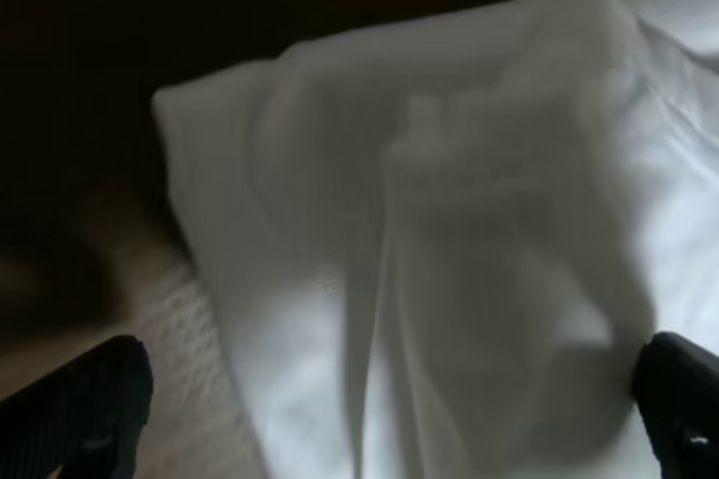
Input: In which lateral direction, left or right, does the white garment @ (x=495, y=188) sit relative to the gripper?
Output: right
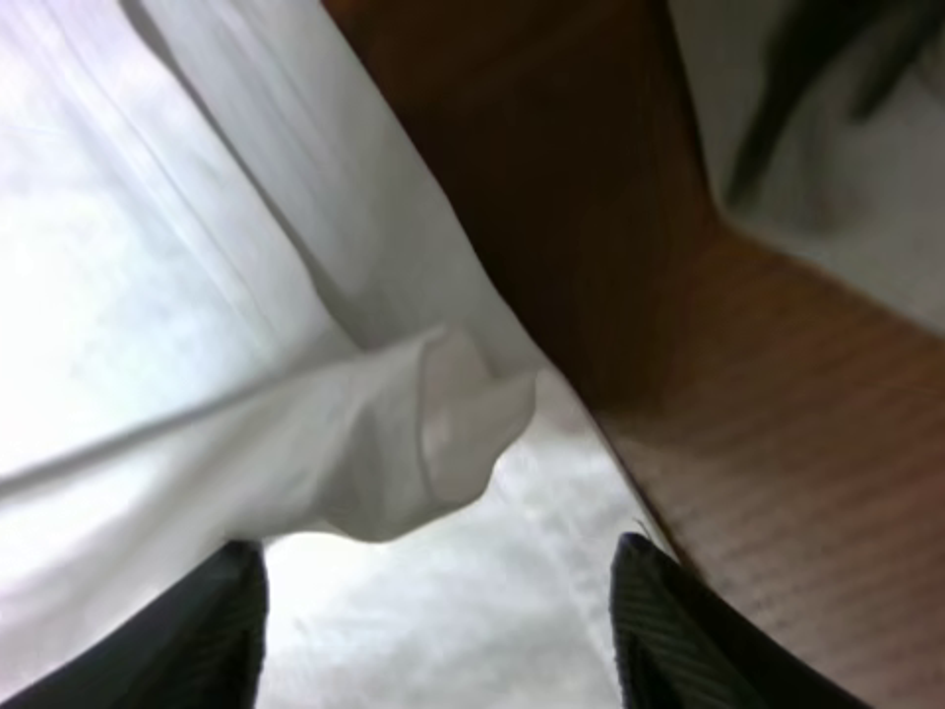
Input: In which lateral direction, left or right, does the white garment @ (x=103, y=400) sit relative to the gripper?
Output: left
